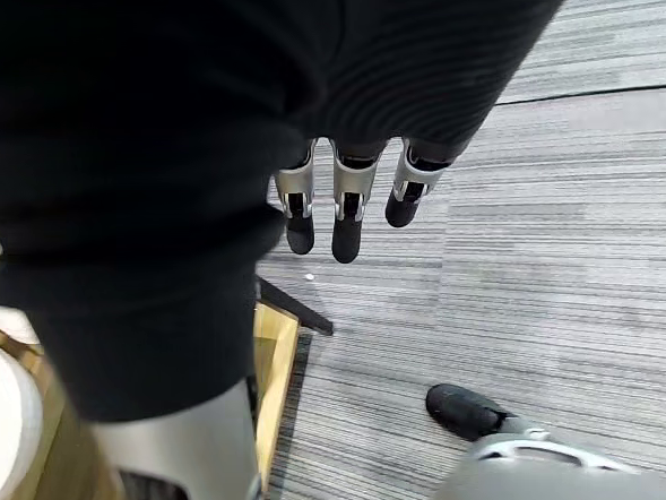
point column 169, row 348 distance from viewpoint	4.9 centimeters
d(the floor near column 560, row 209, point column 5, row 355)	70.2 centimeters
